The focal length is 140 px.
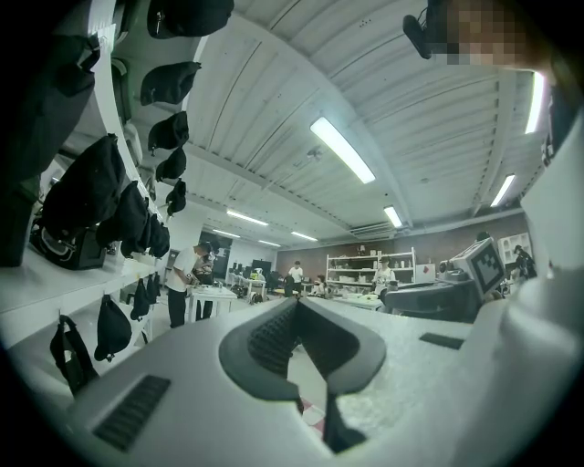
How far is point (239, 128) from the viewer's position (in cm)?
155.4

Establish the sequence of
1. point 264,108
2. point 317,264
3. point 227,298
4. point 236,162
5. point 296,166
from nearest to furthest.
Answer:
point 264,108 < point 227,298 < point 296,166 < point 236,162 < point 317,264

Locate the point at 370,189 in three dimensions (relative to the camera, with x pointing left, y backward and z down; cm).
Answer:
(-157.9, -252.8, -84.7)

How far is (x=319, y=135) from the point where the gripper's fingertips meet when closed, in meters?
1.547

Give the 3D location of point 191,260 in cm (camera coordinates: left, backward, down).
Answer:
(144.0, -166.1, 41.9)

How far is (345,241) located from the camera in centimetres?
490.7

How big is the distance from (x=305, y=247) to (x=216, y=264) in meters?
3.354

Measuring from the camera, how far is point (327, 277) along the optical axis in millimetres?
4817

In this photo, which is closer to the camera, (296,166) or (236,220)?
(296,166)

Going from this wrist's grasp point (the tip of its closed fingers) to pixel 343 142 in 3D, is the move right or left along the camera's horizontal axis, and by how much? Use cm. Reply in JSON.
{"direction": "right", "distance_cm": 52.6}

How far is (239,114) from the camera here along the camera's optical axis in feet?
4.440

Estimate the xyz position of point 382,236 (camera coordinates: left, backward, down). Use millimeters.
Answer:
(-2943, -4071, 196)

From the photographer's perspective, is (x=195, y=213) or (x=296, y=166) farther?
(x=195, y=213)

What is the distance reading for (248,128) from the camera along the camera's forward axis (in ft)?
5.115

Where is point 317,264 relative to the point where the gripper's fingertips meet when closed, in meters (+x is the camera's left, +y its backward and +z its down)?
(-0.879, -4.910, 1.194)

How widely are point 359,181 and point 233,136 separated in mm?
2292

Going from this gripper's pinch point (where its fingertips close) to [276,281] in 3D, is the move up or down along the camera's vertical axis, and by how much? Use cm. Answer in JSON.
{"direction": "down", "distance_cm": 171.1}

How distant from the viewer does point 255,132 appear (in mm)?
1634

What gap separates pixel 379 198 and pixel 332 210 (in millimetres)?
1227

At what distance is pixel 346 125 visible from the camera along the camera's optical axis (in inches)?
53.39

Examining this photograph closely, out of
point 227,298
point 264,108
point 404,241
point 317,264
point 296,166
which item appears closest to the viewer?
point 264,108

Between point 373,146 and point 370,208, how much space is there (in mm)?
2177

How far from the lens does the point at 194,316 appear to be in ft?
4.381

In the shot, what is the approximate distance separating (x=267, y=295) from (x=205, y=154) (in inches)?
182.65

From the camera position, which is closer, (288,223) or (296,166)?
(296,166)

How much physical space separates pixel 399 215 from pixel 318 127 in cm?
350.4

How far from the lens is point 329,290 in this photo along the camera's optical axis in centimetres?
395.0
